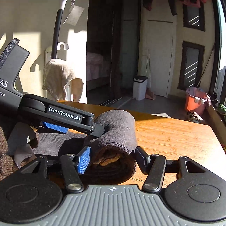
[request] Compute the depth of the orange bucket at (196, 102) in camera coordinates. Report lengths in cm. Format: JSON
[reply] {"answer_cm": 162.2}
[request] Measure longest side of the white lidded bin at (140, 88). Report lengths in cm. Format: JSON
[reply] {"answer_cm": 41.5}
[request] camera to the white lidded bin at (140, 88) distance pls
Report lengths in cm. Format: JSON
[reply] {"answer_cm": 203.2}
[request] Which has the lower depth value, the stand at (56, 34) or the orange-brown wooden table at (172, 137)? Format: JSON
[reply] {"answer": "orange-brown wooden table"}
